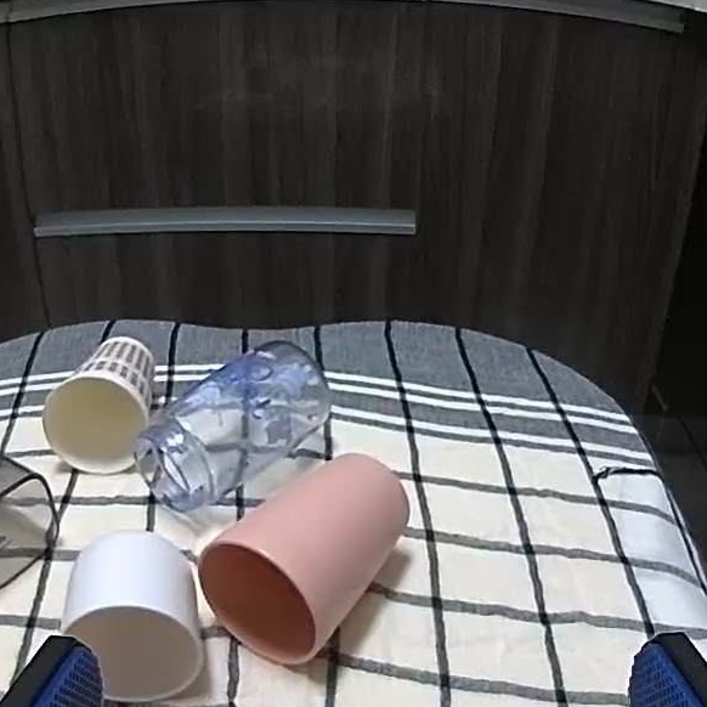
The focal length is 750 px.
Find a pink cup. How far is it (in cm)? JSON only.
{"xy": [295, 563], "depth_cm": 33.9}
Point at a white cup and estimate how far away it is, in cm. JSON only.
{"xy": [134, 601], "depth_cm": 31.7}
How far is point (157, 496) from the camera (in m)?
0.473
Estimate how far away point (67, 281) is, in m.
1.130
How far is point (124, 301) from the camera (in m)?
1.153
